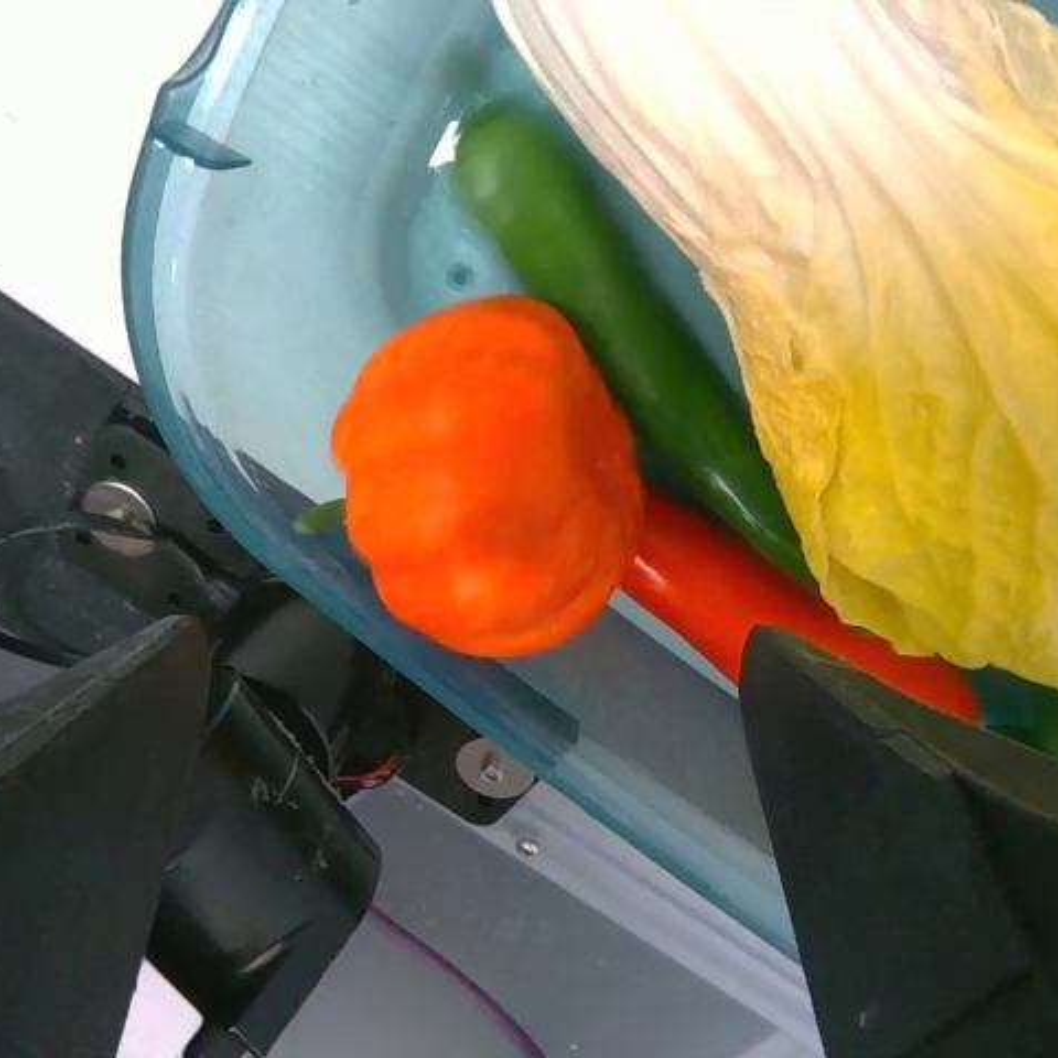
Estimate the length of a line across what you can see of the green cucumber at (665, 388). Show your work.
True size ≈ 15.0 cm
Opposite edges: (470, 110), (795, 574)
Size in the image = sqrt((795 - 470)^2 + (574 - 110)^2) = 566 px
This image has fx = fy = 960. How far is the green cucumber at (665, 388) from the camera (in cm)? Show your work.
Distance = focal length * true size / size in the image = 960 * 15.0 / 566 = 25.4 cm
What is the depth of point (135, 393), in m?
0.328
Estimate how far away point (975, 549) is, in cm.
17.9
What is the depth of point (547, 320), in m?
0.218
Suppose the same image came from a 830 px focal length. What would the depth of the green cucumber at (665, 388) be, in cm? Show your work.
Distance = focal length * true size / size in the image = 830 * 15.0 / 566 = 22.0 cm
